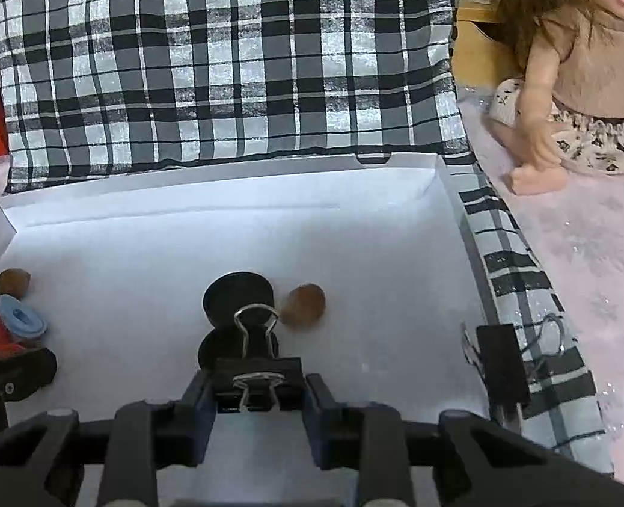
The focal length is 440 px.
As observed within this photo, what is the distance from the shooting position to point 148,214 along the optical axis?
0.892 ft

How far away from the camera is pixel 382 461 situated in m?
0.071

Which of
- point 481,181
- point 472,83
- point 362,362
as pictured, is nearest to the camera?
point 362,362

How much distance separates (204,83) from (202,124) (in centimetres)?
3.3

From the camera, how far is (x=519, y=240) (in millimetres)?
228

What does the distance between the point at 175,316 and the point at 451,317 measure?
13.2cm

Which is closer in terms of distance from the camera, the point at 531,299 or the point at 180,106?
the point at 531,299

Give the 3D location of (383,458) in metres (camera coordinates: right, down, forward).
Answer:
(0.013, 0.035, 0.072)

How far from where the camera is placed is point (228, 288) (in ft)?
0.697

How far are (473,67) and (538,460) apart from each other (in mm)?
357

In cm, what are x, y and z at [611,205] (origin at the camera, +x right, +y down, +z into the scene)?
(20.5, -3.4, 25.3)

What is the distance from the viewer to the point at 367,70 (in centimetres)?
31.7

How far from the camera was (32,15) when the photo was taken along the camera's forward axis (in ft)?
0.922

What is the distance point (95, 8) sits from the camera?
282 millimetres

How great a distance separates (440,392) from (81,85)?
337 millimetres

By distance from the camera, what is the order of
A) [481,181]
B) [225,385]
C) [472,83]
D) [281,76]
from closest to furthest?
1. [225,385]
2. [481,181]
3. [281,76]
4. [472,83]

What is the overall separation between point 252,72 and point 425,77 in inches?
5.15

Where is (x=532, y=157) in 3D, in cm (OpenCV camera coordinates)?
(14.5, -6.3, 26.2)

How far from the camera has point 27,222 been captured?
0.913ft

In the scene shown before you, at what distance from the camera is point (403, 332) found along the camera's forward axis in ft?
0.638

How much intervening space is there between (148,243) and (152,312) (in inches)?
2.17

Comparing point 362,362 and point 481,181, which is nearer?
point 362,362

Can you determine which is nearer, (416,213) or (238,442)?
(238,442)
